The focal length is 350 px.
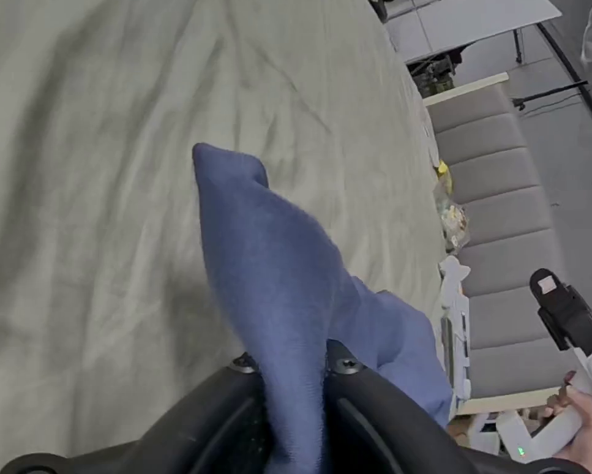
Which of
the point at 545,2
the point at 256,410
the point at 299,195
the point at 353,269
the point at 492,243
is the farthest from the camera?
the point at 545,2

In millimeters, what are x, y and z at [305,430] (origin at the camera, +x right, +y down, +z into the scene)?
(2, 52, 86)

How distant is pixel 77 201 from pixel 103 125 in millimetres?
38

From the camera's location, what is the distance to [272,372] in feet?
0.303

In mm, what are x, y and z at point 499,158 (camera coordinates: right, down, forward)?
(713, -257, 1062)

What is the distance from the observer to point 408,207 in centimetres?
62.9

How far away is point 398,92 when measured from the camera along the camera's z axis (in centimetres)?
83.1

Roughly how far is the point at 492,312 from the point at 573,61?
324.04 inches

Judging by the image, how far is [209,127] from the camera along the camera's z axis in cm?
19.9

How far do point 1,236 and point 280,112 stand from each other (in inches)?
9.02

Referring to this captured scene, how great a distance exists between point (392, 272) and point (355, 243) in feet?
0.415

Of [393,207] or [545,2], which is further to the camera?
[545,2]

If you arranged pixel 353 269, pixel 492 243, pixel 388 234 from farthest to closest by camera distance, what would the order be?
pixel 492 243 → pixel 388 234 → pixel 353 269

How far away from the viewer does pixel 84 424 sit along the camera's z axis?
107mm

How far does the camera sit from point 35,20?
10.2 cm

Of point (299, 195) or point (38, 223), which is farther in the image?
point (299, 195)

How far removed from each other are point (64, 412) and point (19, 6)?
165 millimetres

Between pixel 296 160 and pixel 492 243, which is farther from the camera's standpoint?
pixel 492 243

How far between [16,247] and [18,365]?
4.2cm

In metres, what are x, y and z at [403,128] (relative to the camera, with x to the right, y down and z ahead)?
(0.252, -0.248, 0.759)

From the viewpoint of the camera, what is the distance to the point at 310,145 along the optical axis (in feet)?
1.029

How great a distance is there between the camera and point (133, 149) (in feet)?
0.488

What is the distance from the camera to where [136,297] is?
14.1 centimetres
